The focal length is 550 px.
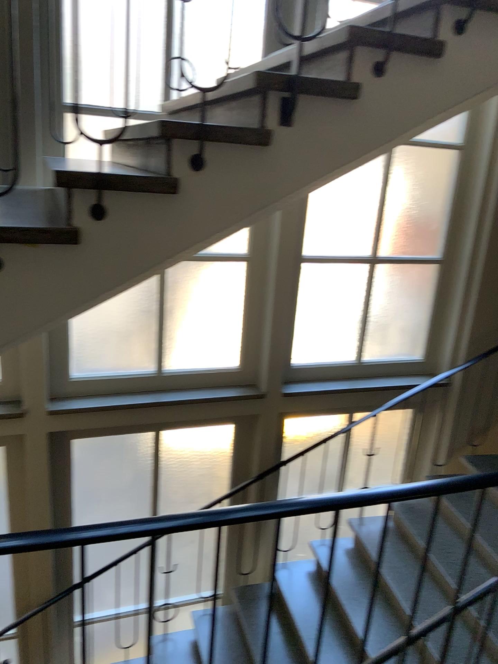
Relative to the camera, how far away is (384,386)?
4.47 metres

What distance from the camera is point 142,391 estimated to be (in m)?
3.97

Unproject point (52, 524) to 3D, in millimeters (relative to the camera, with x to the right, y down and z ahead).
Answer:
(-1419, 1441, 3992)

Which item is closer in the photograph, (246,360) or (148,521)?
(148,521)

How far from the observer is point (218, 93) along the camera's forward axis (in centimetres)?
208

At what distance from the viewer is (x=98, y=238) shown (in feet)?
5.49

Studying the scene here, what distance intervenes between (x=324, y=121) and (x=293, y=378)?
8.84 feet

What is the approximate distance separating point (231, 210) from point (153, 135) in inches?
25.8

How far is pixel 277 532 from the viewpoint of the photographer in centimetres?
456

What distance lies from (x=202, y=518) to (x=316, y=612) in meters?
3.23

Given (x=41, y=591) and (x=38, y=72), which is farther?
(x=41, y=591)

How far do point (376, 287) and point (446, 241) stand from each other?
704mm

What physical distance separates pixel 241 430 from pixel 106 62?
8.76ft

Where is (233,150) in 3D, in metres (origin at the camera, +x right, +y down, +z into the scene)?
(-0.05, -0.55, 1.73)

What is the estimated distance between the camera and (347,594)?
383cm

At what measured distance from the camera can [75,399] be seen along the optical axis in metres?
3.81

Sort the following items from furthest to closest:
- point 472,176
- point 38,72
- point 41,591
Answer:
point 472,176 > point 41,591 > point 38,72

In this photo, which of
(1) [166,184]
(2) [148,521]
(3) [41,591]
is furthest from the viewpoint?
(3) [41,591]

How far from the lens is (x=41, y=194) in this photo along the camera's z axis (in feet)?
6.74

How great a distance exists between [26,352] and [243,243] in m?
1.63

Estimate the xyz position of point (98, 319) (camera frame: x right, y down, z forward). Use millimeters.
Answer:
(-1043, -40, 3852)

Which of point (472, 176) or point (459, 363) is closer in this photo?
point (472, 176)

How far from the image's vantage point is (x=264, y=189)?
5.90 feet
